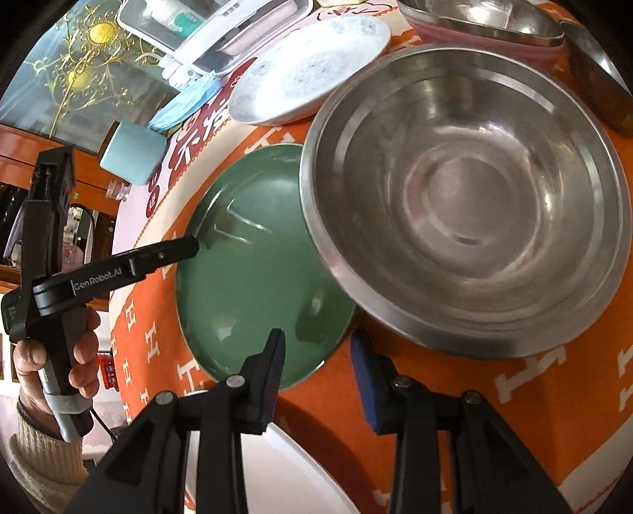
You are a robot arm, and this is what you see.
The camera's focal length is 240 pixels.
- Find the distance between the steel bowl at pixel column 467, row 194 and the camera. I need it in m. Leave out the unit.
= 0.108
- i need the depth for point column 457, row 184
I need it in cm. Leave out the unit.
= 11.1
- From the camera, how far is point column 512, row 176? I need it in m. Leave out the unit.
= 0.093
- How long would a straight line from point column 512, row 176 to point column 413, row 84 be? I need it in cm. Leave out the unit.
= 7.4
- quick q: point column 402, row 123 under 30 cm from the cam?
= Yes.
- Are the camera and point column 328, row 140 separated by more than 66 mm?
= Yes.
